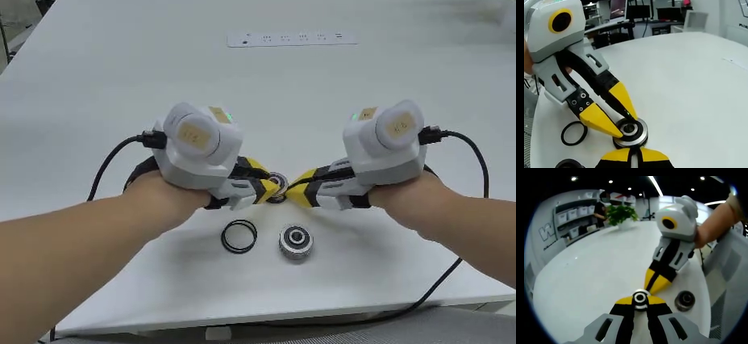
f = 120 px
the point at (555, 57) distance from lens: 10.8 cm.
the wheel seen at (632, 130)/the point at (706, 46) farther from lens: The point at (706, 46).
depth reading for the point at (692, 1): 164.4 cm.
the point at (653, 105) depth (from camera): 18.0 cm.
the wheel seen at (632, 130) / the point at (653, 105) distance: 6.8 cm.
